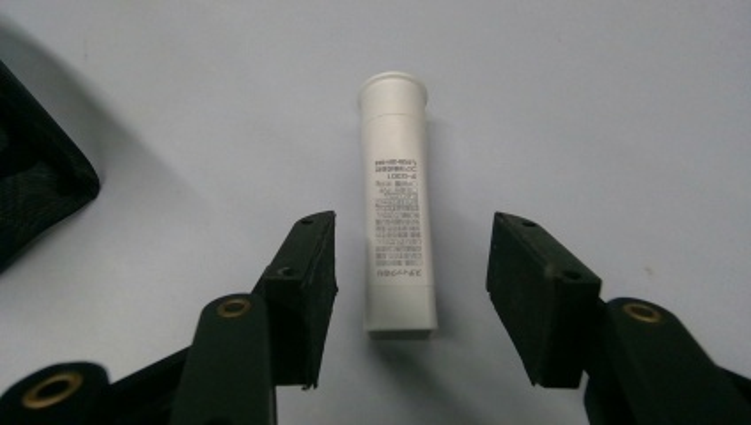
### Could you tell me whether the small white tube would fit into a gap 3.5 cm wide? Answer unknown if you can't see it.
yes

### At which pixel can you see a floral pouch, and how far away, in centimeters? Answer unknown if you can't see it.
unknown

